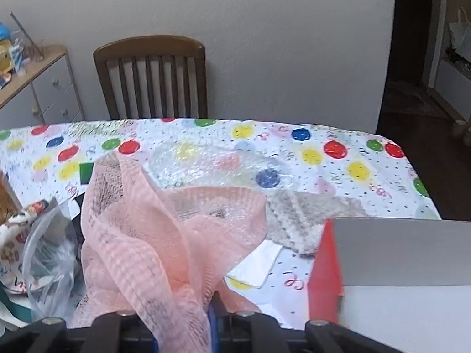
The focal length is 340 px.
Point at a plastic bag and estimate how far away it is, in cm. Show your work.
Location: (175, 163)
Edges: (148, 164), (289, 167)
Apparent span = sqrt((289 - 148)^2 + (167 - 164)^2) = 141 px
True span: about 22.7 cm
Depth = focal length * true span / apparent span = 340 * 22.7 / 141 = 54.7 cm
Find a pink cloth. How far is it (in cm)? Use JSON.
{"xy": [157, 250], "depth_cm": 13.5}
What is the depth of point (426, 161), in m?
1.631
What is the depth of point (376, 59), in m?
1.041
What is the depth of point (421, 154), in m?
1.684
